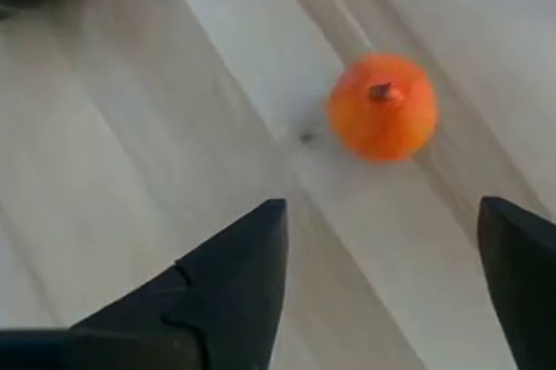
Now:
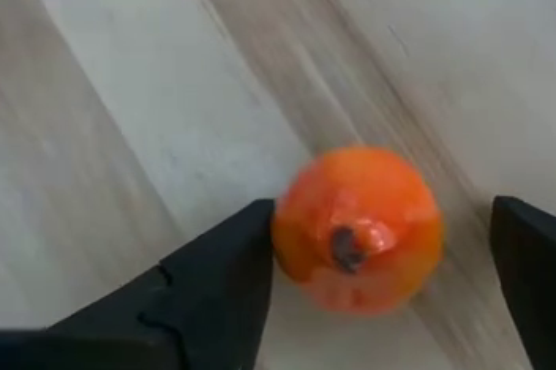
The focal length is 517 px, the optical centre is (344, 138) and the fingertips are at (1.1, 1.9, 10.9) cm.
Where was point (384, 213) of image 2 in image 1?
[399, 84]
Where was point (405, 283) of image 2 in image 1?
[411, 135]
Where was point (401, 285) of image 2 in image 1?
[409, 136]
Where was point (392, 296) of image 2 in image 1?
[404, 144]
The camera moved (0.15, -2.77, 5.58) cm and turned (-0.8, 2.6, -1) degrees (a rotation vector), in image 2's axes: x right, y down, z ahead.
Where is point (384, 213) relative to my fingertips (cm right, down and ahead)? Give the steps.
Match in image 1: (399, 84)
Lens distortion: small
Without the rotation = (399, 84) rotated by (0.8, -2.6, 1) degrees = (376, 78)
Shift in y = 78 - 213 = -135 px
Pixels from centre = 78 - 138 = -60 px
Depth = (focal length * move down - pixels from centre * move ahead) / shift = (517 * (-2.77) - (-60) * 5.58) / (-135) = (-1432.09 - (-334.8)) / (-135) = -1097.29 / (-135) = 8.1 cm
Right of the camera = (x - centre x) * depth / focal length = (384 - 344) * 8.1 / 517 = 0.6 cm
Down from the camera = (y - centre y) * depth / focal length = (213 - 138) * 8.1 / 517 = 1.2 cm
Offset = (right, down, depth) - fingertips = (0.6, 1.2, 8.1) - (1.1, 1.9, 10.9) = (-0.5, -0.7, -2.8) cm
Between the fingers? maybe
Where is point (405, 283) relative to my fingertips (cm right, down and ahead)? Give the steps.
Match in image 1: (411, 135)
Lens distortion: small
Without the rotation = (411, 135) rotated by (0.8, -2.6, 1) degrees = (387, 129)
Shift in y = 129 - 283 = -154 px
Pixels from centre = 129 - 138 = -9 px
Depth = (focal length * move down - pixels from centre * move ahead) / shift = (517 * (-2.77) - (-9) * 5.58) / (-154) = (-1432.09 - (-50.22)) / (-154) = -1381.87 / (-154) = 9.0 cm
Right of the camera = (x - centre x) * depth / focal length = (405 - 344) * 9.0 / 517 = 1.1 cm
Down from the camera = (y - centre y) * depth / focal length = (283 - 138) * 9.0 / 517 = 2.5 cm
Offset = (right, down, depth) - fingertips = (1.1, 2.5, 9.0) - (1.1, 1.9, 10.9) = (0.0, 0.6, -1.9) cm
Between the fingers? yes
